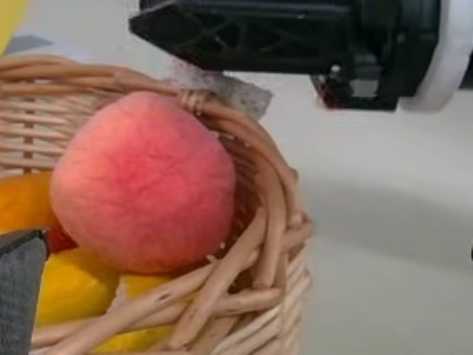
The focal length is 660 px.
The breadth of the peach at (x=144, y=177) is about 60 mm.
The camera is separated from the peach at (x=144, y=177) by 207 mm.
